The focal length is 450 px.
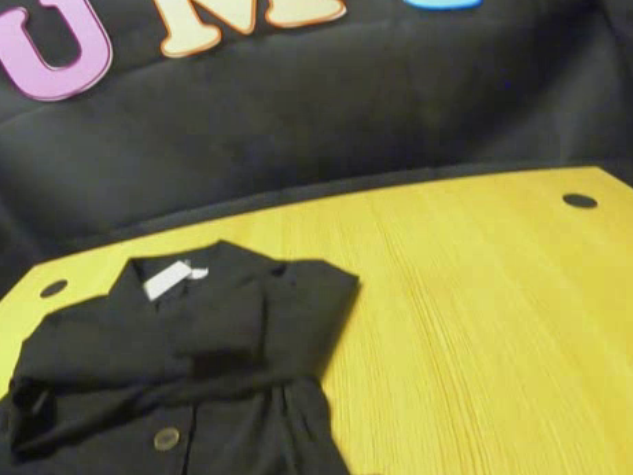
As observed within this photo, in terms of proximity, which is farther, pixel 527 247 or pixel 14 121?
pixel 14 121

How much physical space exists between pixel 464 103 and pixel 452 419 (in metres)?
0.743

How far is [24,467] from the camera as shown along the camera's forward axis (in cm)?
26.5

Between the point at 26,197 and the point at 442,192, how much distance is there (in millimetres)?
851

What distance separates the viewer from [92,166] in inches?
34.33

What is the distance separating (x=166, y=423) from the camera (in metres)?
0.308

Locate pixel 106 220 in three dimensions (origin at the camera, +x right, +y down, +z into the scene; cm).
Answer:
(-44.7, -6.0, 92.0)

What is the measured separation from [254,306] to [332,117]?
1.877ft

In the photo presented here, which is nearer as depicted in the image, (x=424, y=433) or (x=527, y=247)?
(x=424, y=433)

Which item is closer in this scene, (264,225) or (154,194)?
(264,225)

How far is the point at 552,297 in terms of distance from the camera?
40.2cm

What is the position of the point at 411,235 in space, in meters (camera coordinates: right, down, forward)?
(0.118, -0.008, 0.561)

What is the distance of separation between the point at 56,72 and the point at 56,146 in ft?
0.629

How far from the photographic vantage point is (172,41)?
30.76 inches

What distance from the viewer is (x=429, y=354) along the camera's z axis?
1.172 feet

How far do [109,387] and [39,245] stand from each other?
0.774m

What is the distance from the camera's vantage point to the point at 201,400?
1.072ft

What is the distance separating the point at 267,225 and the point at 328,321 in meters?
0.310

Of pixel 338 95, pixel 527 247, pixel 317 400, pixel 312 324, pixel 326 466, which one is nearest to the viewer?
pixel 326 466

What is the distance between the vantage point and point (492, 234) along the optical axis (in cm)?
53.3

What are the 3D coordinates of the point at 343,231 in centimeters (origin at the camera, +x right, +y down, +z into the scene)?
(3.7, -1.1, 60.6)

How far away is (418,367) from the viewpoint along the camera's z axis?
34.6cm

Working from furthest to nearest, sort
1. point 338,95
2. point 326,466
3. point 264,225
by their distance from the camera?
point 338,95 → point 264,225 → point 326,466
